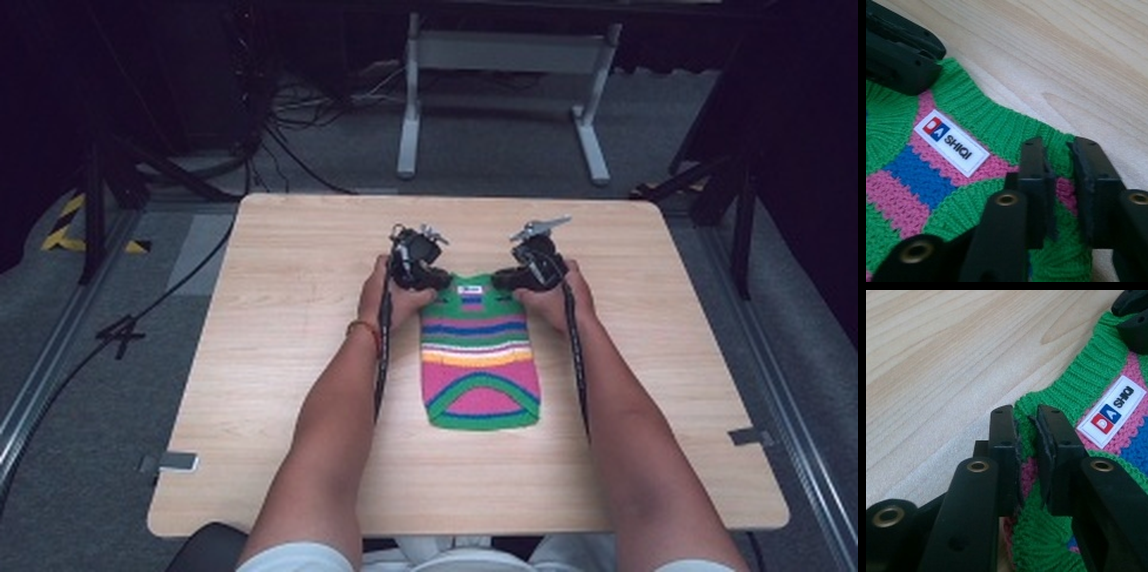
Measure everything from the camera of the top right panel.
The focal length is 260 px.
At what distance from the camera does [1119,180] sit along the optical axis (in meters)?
0.069

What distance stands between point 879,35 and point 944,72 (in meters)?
0.037

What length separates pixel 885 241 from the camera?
0.092m

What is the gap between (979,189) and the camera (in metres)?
0.093

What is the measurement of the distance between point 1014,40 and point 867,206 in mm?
115

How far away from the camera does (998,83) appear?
142 mm

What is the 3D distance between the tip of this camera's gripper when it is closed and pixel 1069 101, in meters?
0.034

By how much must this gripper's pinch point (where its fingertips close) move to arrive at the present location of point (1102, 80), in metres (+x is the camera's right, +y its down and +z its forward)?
(0.029, -0.039, 0.020)

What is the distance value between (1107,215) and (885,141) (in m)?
0.091

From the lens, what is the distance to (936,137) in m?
0.106

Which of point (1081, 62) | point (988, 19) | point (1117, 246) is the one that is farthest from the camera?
point (988, 19)

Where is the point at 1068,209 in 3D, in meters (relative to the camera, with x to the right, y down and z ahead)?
(0.021, 0.024, 0.086)

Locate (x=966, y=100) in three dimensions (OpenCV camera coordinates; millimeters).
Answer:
(-18, -18, 119)

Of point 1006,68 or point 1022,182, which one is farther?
point 1006,68

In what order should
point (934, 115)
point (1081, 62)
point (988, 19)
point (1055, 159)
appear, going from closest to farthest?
point (1055, 159) → point (934, 115) → point (1081, 62) → point (988, 19)

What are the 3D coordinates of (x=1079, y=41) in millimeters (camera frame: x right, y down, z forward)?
(42, -58, 145)

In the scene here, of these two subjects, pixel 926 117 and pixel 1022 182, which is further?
pixel 926 117

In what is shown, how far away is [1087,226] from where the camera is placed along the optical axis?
0.248 feet

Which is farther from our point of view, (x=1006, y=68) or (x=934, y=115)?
(x=1006, y=68)

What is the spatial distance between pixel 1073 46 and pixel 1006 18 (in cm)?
4.9

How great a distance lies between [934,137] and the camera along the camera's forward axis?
107mm

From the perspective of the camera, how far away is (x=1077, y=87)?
132mm

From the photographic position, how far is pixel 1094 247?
2.90 inches

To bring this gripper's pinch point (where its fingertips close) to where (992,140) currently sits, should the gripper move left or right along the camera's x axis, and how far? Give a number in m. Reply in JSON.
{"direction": "left", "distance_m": 0.028}

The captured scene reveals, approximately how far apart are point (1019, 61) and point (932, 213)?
0.095 meters

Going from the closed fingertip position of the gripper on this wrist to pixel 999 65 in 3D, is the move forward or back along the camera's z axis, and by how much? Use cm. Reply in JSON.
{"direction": "forward", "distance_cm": 3.7}
